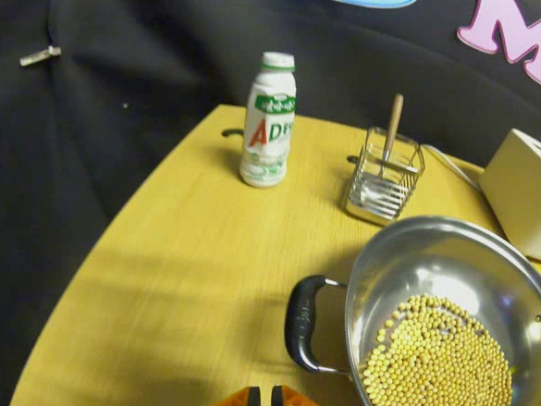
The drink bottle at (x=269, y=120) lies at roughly 0.331 m from the camera.
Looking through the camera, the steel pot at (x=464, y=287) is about 0.285 m away.
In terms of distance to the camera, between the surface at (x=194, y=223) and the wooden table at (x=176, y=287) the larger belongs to the surface at (x=194, y=223).
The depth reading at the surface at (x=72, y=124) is 0.541 m.
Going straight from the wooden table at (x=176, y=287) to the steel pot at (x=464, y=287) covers 0.325 m.
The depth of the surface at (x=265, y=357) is 0.215 m.
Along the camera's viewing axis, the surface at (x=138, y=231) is 0.306 m out.
